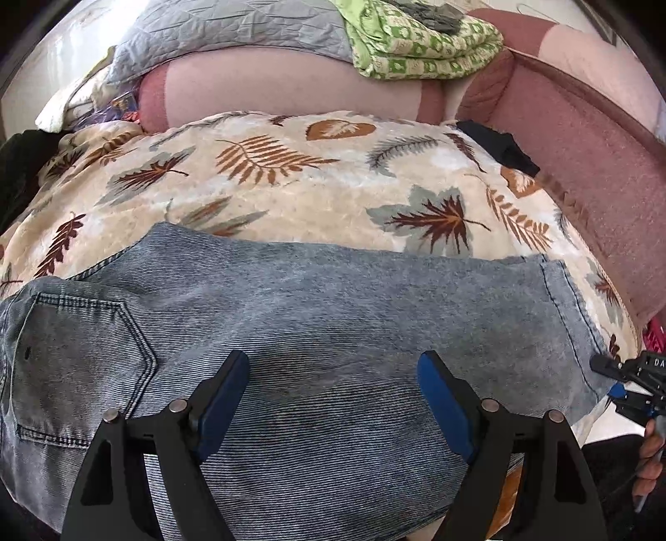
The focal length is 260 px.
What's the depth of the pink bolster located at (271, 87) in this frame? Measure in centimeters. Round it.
It's roughly 42 cm from the lens.
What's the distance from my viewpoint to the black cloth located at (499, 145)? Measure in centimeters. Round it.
Looks like 41 cm.
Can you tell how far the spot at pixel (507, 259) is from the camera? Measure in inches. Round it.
Approximately 8 in.
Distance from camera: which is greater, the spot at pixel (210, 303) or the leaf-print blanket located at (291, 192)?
The leaf-print blanket located at (291, 192).
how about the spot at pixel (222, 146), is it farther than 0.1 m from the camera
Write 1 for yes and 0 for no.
1
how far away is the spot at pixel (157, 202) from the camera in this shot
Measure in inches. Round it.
Roughly 9 in.
